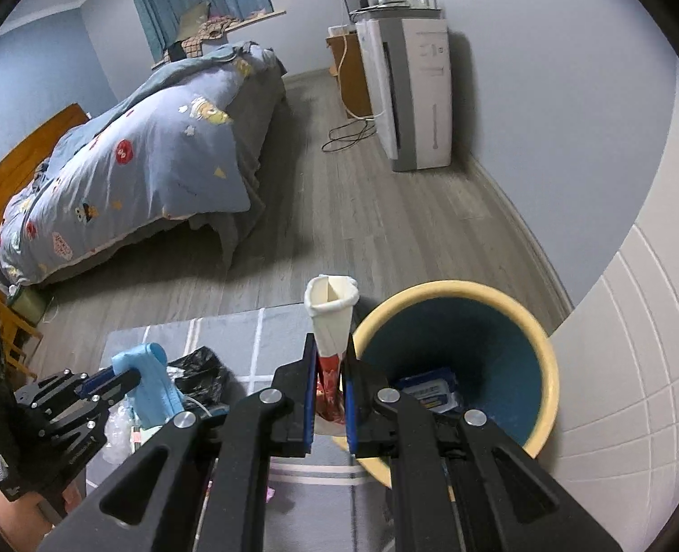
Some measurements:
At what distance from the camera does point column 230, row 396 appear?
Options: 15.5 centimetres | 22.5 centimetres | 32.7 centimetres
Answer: 32.7 centimetres
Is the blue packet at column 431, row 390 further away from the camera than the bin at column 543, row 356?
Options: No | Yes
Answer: Yes
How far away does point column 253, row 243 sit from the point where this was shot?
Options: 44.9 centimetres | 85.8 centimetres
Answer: 85.8 centimetres
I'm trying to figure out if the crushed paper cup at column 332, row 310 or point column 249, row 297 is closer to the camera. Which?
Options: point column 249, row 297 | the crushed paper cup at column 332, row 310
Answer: the crushed paper cup at column 332, row 310
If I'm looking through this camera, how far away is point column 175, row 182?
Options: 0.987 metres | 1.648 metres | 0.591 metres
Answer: 0.591 metres
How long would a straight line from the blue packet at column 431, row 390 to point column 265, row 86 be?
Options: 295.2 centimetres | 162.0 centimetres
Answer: 162.0 centimetres
